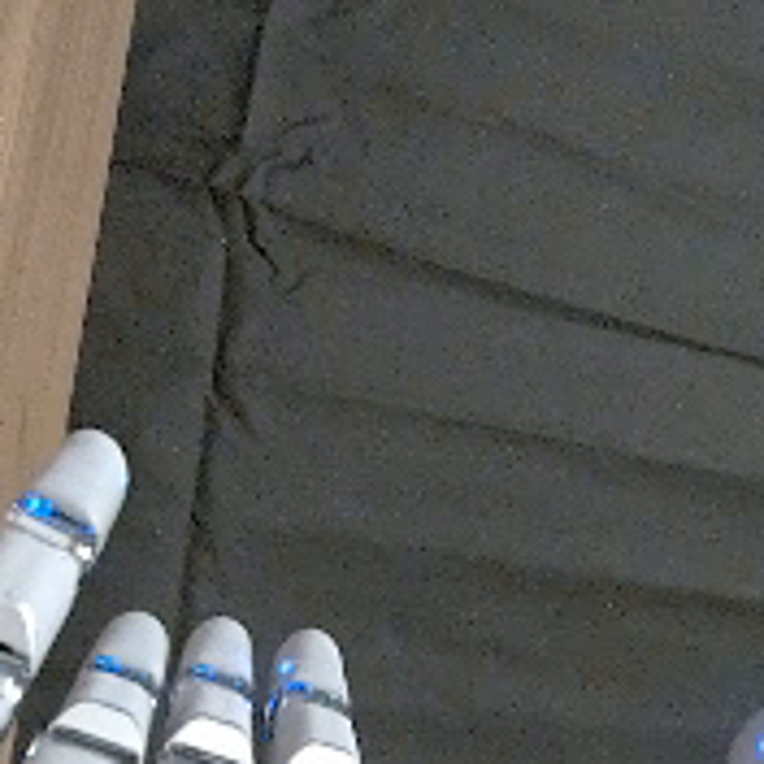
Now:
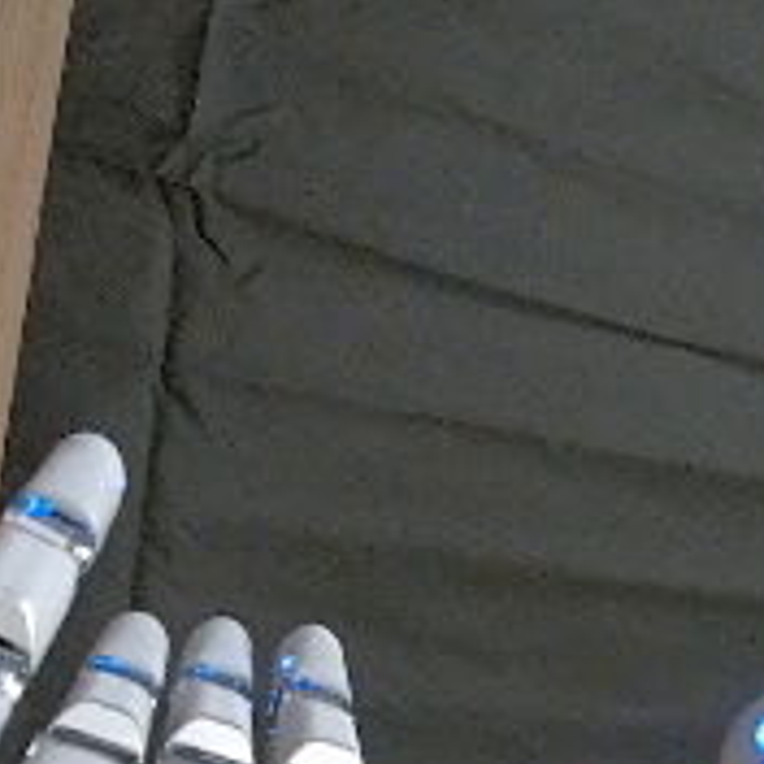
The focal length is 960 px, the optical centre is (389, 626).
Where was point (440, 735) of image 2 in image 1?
[473, 740]
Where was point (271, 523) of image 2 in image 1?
[317, 526]
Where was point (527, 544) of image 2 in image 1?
[571, 550]
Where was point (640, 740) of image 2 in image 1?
[683, 747]
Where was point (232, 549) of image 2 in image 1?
[276, 553]
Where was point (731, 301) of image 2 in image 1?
out of view
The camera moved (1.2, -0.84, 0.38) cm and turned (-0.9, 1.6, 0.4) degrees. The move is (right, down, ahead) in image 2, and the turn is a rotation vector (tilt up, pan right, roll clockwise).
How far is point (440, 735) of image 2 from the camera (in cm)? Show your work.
Same point in image 1: (473, 740)
Lens distortion: small, but non-square pixels can throw off triangulation
Depth ≈ 67.8 cm
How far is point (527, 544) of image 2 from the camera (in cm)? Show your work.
Same point in image 1: (571, 550)
Lens distortion: small
Without the rotation = (571, 550) rotated by (0.9, -1.6, -0.4) degrees = (543, 534)
Shift in x = 543 − 527 = 16 px
Pixels from centre = 543 − 389 = 154 px
Depth = (focal length × move right − pixels from centre × move ahead) / shift = (960 × 1.2 − 154 × 0.38) / 16 = (1152 − 58.52) / 16 = 1093.48 / 16 = 68.3 cm
